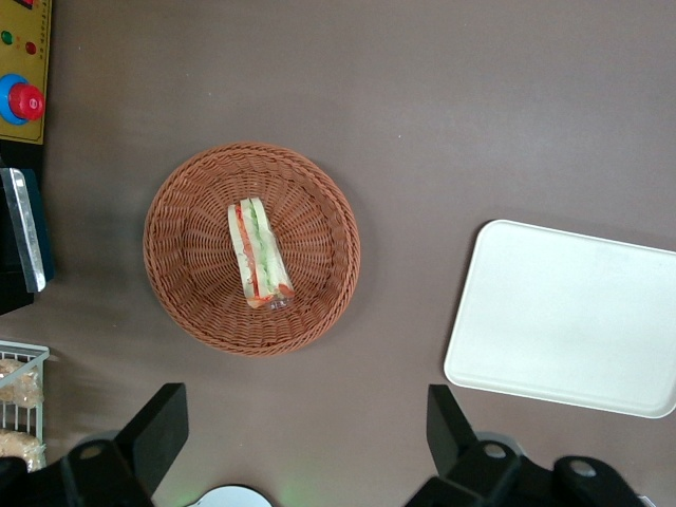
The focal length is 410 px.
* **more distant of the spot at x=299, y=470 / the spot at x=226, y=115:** the spot at x=299, y=470
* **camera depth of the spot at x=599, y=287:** 60.8 cm
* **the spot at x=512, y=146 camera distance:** 56.8 cm
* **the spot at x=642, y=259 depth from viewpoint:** 59.8 cm
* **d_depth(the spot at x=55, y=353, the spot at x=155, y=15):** 10.7 cm
